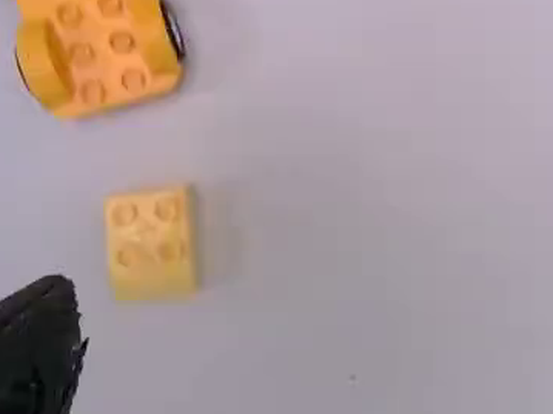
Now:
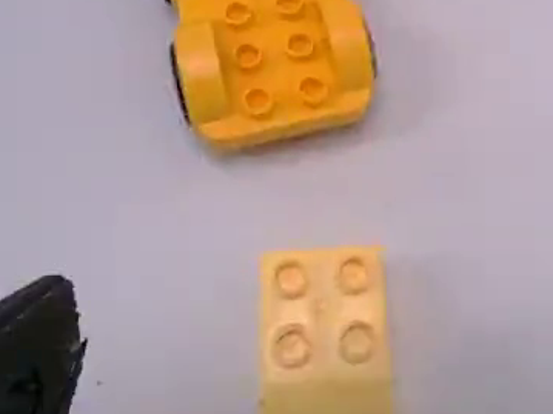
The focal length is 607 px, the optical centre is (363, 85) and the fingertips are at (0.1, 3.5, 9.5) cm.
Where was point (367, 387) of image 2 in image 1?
[176, 272]
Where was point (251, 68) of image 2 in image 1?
[83, 61]
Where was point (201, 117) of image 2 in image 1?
[47, 104]
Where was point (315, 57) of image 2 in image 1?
[132, 51]
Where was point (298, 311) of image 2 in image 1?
[130, 233]
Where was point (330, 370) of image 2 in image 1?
[152, 265]
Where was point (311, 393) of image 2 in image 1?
[142, 277]
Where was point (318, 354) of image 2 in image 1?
[144, 257]
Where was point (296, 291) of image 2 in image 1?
[129, 221]
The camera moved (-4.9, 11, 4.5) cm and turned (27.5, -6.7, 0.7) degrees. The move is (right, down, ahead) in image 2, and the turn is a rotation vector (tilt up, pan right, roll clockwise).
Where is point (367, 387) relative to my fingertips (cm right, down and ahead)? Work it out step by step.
Same point in image 1: (176, 272)
Lens distortion: small
Corrected for the turn = (176, 272) rotated by (-27.5, 6.7, -0.7) degrees = (209, 671)
Parallax in y = 671 - 387 = 284 px
Pixels from centre = 671 - 85 = 586 px
Depth = (focal length * move down - pixels from centre * move ahead) / parallax = (607 * 11 - 586 * 4.5) / 284 = (6677 - 2637) / 284 = 4040 / 284 = 14.2 cm
Right of the camera = (x - centre x) * depth / focal length = (367 - 363) * 14.2 / 607 = 0.1 cm
Down from the camera = (y - centre y) * depth / focal length = (387 - 85) * 14.2 / 607 = 7.1 cm
Offset = (right, down, depth) - fingertips = (0.1, 7.1, 14.2) - (0.1, 3.5, 9.5) = (0.0, 3.6, 4.7) cm
Between the fingers? no
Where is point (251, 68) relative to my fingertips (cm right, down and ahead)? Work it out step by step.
Same point in image 1: (83, 61)
Lens distortion: small
Corrected for the turn = (83, 61) rotated by (-27.5, 6.7, -0.7) degrees = (144, 368)
Parallax in y = 368 - 68 = 300 px
Pixels from centre = 368 - 85 = 283 px
Depth = (focal length * move down - pixels from centre * move ahead) / parallax = (607 * 11 - 283 * 4.5) / 300 = (6677 - 1273.5) / 300 = 5403.5 / 300 = 18.0 cm
Right of the camera = (x - centre x) * depth / focal length = (251 - 363) * 18.0 / 607 = -3.3 cm
Down from the camera = (y - centre y) * depth / focal length = (68 - 85) * 18.0 / 607 = -0.5 cm
Offset = (right, down, depth) - fingertips = (-3.3, -0.5, 18.0) - (0.1, 3.5, 9.5) = (-3.4, -4.0, 8.5) cm
Between the fingers? no
